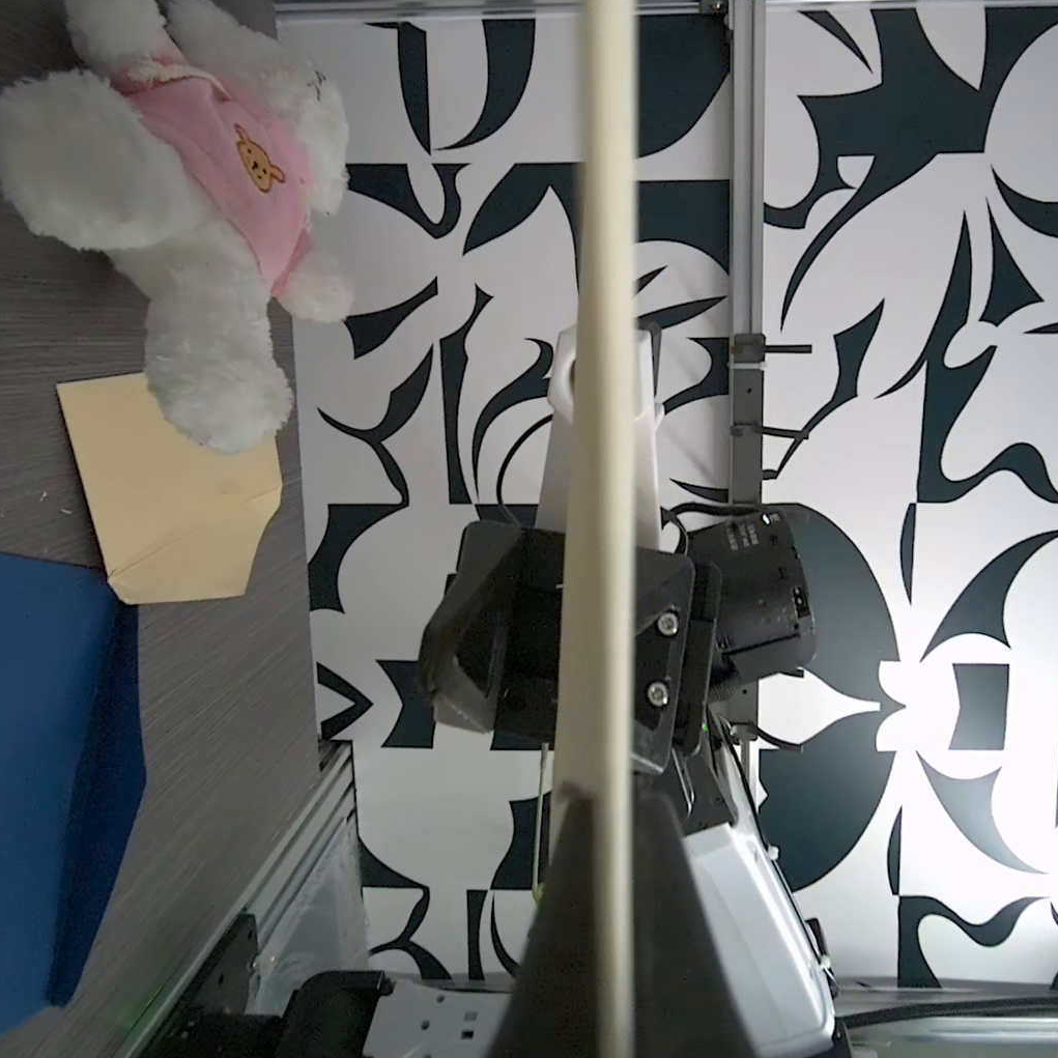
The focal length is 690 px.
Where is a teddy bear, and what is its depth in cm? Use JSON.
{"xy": [169, 155], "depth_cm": 36.6}
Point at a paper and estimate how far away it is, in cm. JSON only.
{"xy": [38, 674], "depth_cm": 37.8}
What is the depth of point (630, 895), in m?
0.07
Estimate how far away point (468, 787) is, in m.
0.80
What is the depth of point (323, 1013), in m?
0.46
